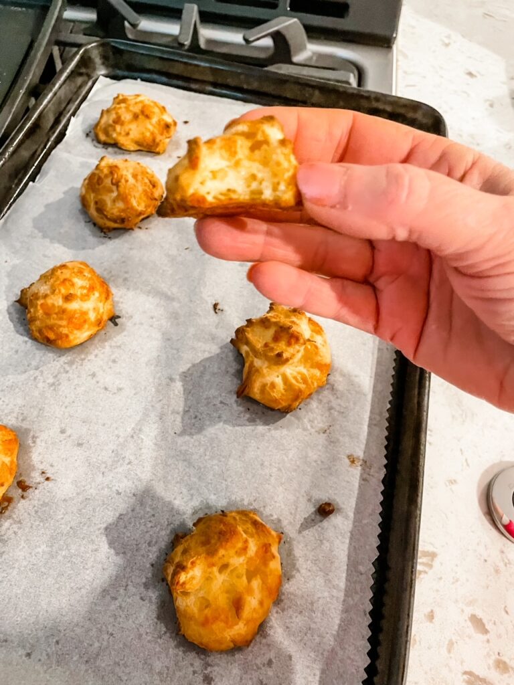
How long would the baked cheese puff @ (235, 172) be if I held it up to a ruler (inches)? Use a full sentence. The actual length of the baked cheese puff @ (235, 172) is close to 1.9 inches.
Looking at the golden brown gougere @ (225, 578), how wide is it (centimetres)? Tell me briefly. For the golden brown gougere @ (225, 578), the width is 4.4 centimetres.
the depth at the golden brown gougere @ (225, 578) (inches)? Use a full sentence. The golden brown gougere @ (225, 578) lies at roughly 11.6 inches from the camera.
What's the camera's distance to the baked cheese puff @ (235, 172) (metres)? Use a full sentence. The estimated depth of the baked cheese puff @ (235, 172) from the camera is 0.263 metres.
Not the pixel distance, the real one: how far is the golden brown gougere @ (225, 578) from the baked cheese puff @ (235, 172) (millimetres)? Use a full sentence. Measured in 3D, the distance from the golden brown gougere @ (225, 578) to the baked cheese puff @ (235, 172) is 148 millimetres.
